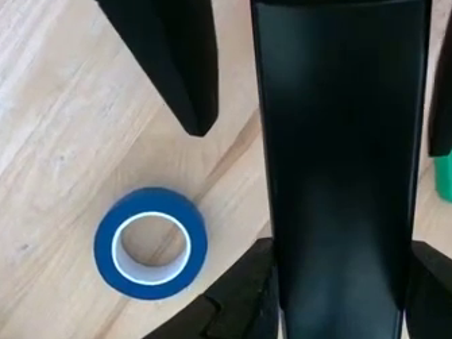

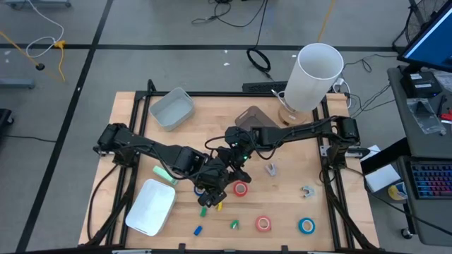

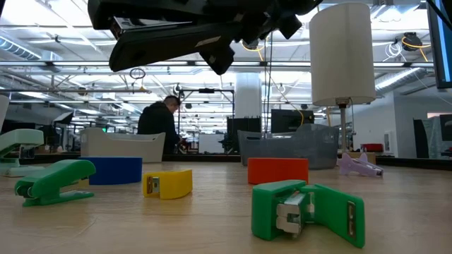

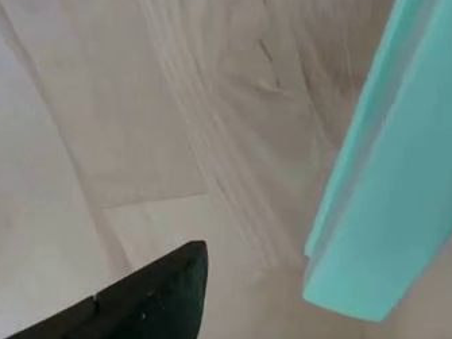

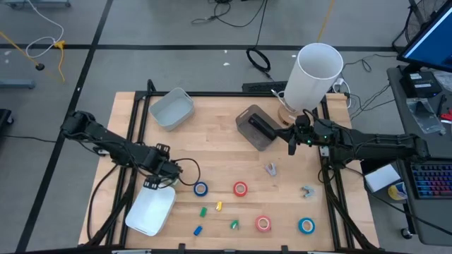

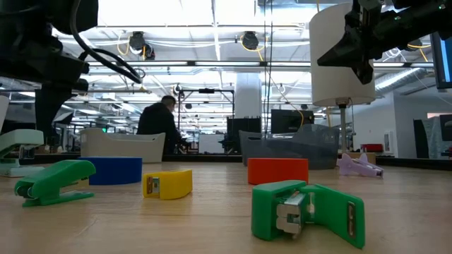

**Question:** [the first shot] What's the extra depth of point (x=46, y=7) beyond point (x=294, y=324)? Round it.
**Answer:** approximately 0.16 meters

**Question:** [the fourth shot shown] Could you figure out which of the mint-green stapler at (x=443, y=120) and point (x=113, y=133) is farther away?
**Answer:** point (x=113, y=133)

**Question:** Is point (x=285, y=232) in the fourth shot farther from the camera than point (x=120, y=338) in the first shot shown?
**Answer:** no

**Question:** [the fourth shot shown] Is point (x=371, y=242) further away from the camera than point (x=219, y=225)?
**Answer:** no

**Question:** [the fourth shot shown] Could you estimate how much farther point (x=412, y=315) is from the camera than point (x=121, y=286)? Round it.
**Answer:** approximately 0.09 meters

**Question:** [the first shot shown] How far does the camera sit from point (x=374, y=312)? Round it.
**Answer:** approximately 0.09 meters

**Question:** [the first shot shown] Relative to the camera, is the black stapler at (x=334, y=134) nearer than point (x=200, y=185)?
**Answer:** yes

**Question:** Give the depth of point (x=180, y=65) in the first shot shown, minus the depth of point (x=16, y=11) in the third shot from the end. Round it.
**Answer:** -0.07 meters

